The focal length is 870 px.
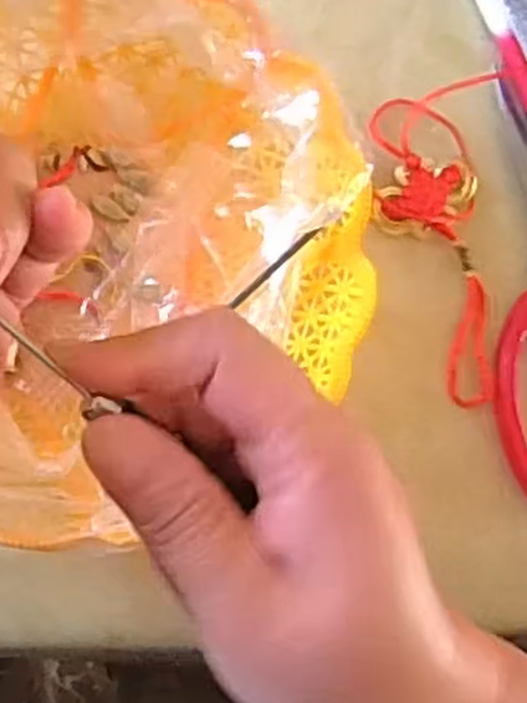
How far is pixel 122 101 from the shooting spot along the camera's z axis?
33.9 centimetres

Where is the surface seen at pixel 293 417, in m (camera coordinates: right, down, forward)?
(0.006, 0.016, 0.208)

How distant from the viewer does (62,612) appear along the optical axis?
0.332m

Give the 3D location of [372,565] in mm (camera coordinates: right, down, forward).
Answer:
(26, 53, 218)

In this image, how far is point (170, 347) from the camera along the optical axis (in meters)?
0.206

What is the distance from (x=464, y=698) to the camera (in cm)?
22.9

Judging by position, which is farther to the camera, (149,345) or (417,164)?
(417,164)

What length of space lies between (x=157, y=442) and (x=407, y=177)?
0.215 metres

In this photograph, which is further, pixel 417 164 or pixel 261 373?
pixel 417 164

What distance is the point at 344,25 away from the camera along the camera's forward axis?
388mm

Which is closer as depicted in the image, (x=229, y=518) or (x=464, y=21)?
(x=229, y=518)

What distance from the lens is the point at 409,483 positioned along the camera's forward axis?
0.384 metres

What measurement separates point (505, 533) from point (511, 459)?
33 millimetres

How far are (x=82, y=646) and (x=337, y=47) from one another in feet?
0.896

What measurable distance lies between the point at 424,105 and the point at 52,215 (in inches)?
9.10

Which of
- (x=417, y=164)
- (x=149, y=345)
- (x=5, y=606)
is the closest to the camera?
(x=149, y=345)

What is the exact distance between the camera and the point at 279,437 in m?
0.209

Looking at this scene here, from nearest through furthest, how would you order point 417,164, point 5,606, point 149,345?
point 149,345
point 5,606
point 417,164

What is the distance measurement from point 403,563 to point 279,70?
0.175 meters

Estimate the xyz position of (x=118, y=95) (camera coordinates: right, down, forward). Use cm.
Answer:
(-5.7, -9.9, 33.8)

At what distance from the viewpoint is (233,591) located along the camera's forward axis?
207mm

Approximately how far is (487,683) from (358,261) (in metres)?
0.149

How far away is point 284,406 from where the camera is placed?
0.208 meters
